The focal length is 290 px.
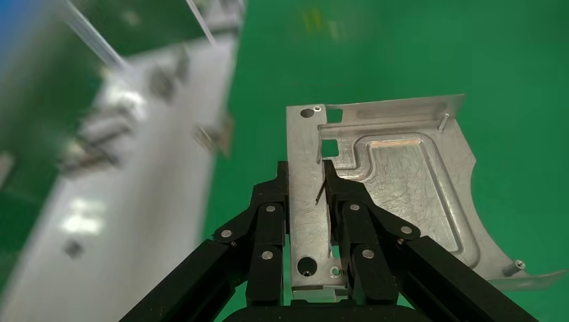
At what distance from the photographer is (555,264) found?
0.954ft

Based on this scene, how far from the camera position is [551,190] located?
1.071ft

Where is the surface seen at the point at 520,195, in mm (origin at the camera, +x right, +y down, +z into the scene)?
(270, 36, 333)

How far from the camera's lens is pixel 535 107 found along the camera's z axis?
0.381 m

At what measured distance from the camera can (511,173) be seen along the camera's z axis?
0.347 metres

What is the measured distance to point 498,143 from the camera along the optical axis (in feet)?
1.209

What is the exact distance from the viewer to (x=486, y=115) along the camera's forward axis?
392 mm

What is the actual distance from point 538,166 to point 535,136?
0.044m

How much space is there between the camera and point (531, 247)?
0.999 feet

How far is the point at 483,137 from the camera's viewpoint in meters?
0.378

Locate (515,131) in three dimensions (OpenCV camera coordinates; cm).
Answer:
(29.6, -4.3, 37.1)

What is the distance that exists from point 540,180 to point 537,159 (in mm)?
29

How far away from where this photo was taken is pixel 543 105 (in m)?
0.379

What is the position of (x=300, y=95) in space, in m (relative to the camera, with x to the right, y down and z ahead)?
(0.025, -0.116, 0.491)
